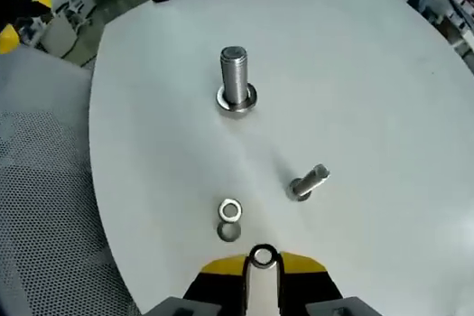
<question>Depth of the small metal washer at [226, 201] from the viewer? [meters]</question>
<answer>Approx. 0.151 metres</answer>
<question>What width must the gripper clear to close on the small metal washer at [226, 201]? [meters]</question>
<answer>Approx. 0.018 metres</answer>
